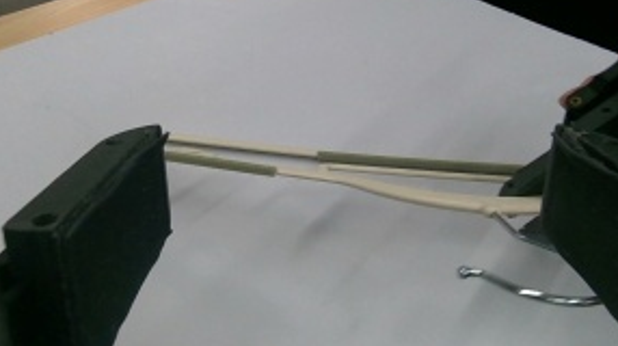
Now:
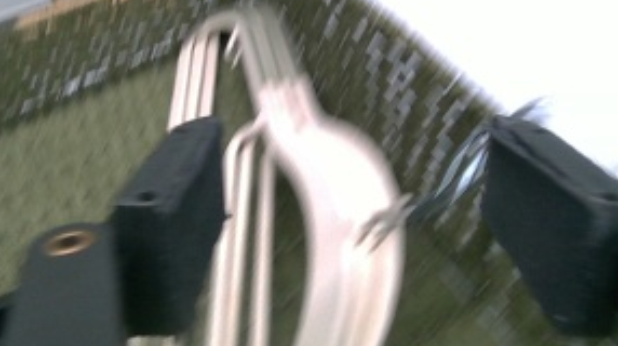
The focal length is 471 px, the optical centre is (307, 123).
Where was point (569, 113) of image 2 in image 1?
hidden
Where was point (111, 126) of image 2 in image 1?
out of view
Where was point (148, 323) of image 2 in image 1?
on the gripper
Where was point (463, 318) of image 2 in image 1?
out of view
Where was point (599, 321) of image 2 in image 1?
on the gripper
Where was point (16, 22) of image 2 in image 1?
out of view
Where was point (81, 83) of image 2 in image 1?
out of view
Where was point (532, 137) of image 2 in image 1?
on the gripper
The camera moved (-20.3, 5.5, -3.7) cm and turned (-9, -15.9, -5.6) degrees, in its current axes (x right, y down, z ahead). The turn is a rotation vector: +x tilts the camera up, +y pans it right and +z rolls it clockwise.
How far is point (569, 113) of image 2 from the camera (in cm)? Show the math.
Match in image 1: hidden, so can't triangulate
Estimated depth ≈ 30.8 cm
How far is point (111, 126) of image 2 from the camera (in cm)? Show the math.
Match in image 1: out of view, so can't triangulate
Estimated depth ≈ 31.4 cm
